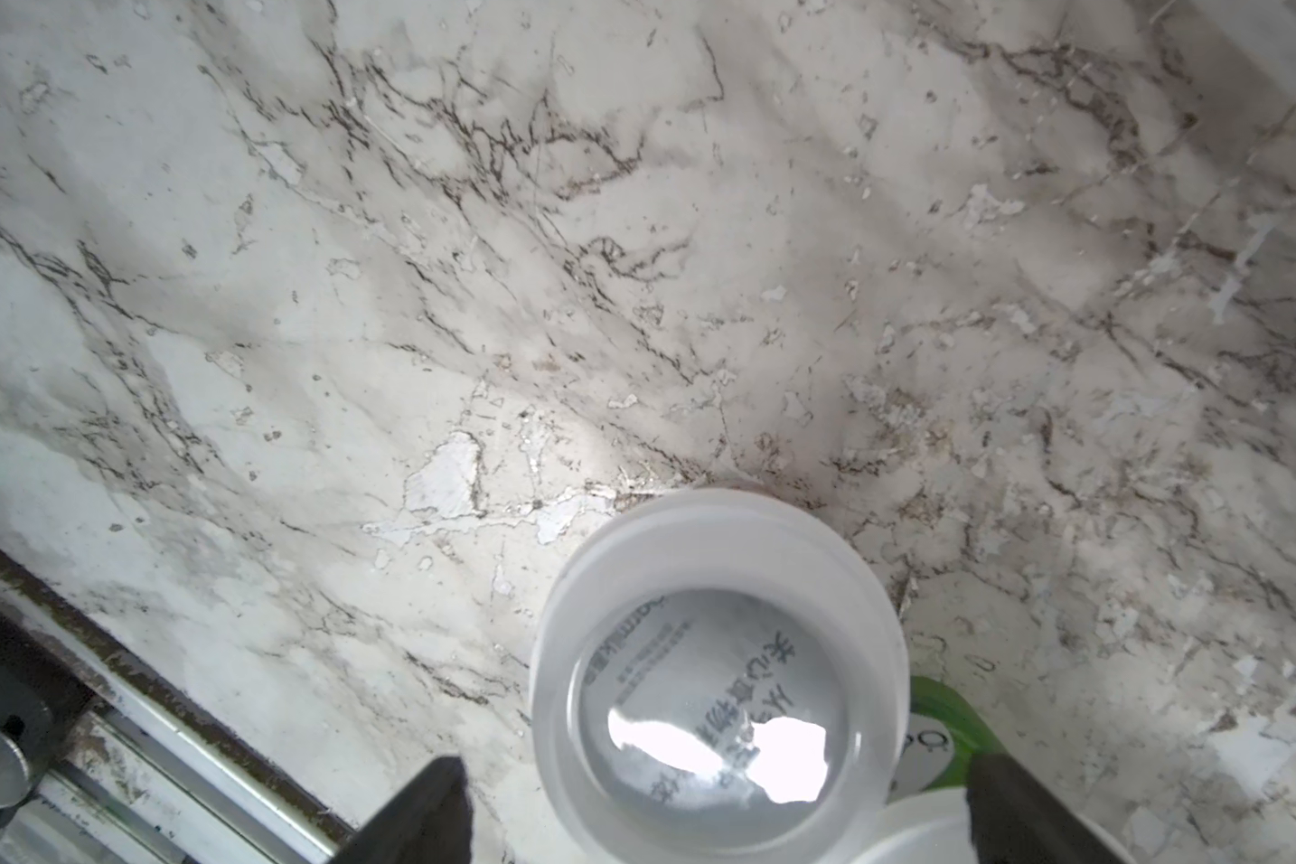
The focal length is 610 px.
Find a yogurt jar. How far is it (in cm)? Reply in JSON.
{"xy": [721, 672], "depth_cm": 11.2}
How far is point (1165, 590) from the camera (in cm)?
17.1
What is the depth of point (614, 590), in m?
0.104
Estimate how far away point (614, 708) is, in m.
0.115
